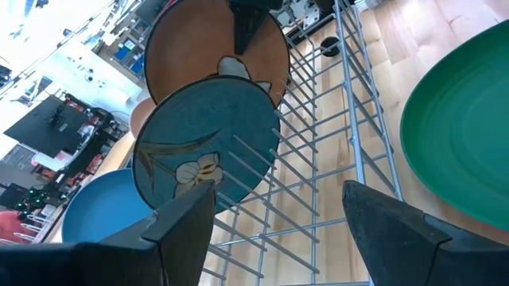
Input: How far the fingers are from the green plate at pixel (455, 120)?
Output: 0.285 metres
Input: How much do the fingers need to go left or right to get in line with the dark teal plate at pixel (219, 108)?
Output: Left by 0.057 metres
Input: What is the remaining forward travel for the fingers to reach the dark teal plate at pixel (219, 108)?
Output: 0.218 metres
